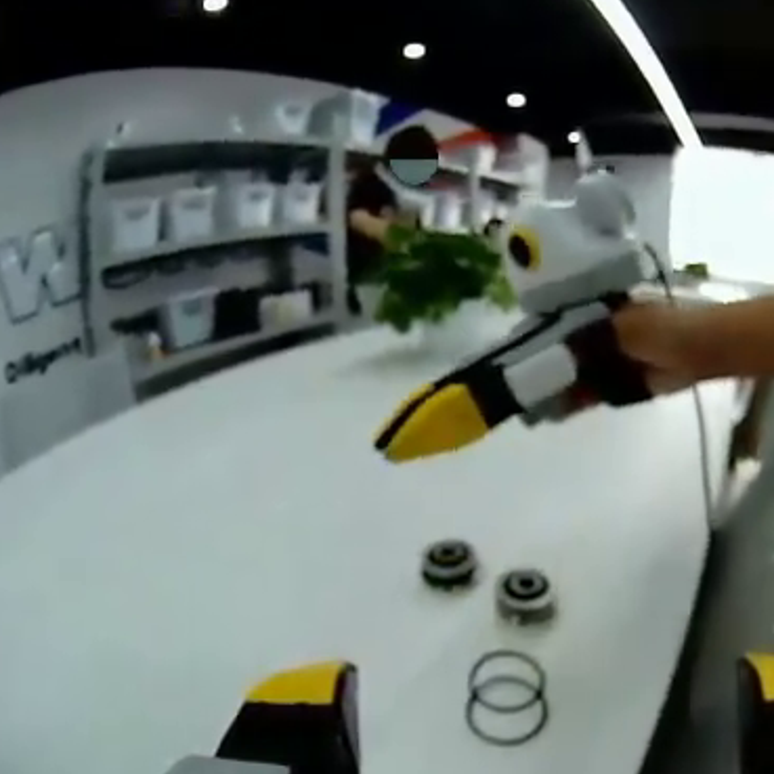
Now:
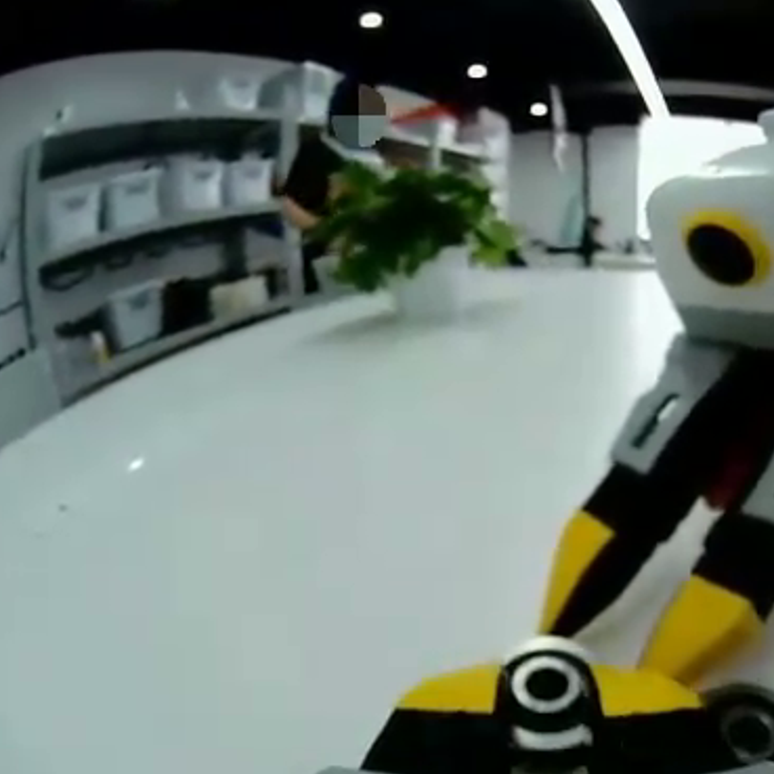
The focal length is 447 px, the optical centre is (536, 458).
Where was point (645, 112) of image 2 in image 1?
[678, 143]
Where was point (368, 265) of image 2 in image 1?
[401, 311]
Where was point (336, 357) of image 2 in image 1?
[376, 386]
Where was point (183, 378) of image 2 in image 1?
[252, 390]
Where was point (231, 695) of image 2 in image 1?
[314, 563]
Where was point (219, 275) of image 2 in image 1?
[267, 287]
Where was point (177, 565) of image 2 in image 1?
[279, 510]
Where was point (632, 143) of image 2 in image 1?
[667, 173]
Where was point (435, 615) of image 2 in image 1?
[417, 535]
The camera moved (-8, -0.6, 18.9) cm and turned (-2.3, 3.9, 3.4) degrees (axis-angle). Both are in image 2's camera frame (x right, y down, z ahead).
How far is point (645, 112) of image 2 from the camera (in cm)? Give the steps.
Same point in image 1: (678, 143)
Lens distortion: too large to triangulate
Depth: about 394.0 cm
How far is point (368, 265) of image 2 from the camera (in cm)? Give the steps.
Same point in image 1: (401, 311)
Lens distortion: too large to triangulate
Depth: about 65.5 cm
